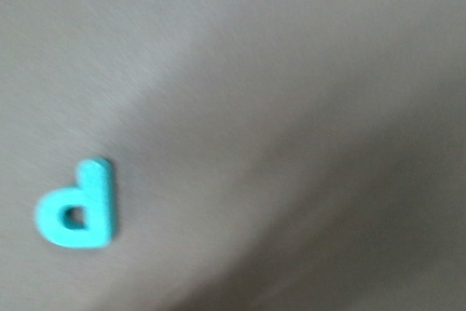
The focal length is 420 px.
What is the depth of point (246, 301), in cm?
16.3
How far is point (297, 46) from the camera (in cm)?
14.7
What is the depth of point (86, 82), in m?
0.149
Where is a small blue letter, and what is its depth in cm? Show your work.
Location: (92, 197)
Edges: (38, 203), (113, 203)
Apparent size = 113 - 38 = 75 px
True size ≈ 2.7 cm
Distance = focal length × true size / apparent size = 420 × 2.7 / 75 = 15.1 cm
